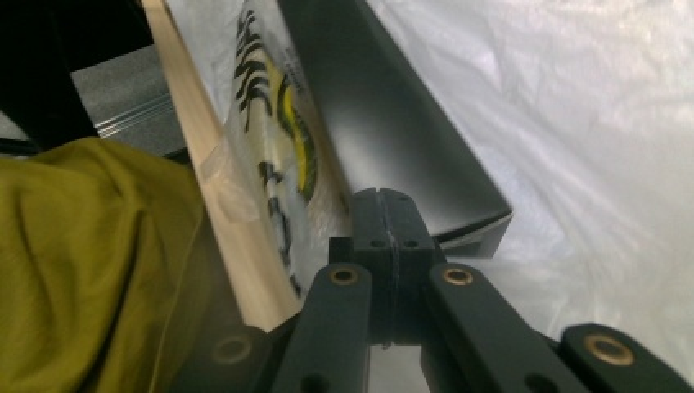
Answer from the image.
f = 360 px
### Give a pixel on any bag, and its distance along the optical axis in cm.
(573,123), 21 centimeters

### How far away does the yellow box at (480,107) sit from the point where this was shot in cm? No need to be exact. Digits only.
no yellow box in this image

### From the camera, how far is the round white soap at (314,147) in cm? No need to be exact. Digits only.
can't see any round white soap

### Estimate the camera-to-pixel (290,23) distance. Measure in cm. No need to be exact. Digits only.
19

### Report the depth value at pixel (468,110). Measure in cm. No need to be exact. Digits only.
23

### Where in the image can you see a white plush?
white plush not found

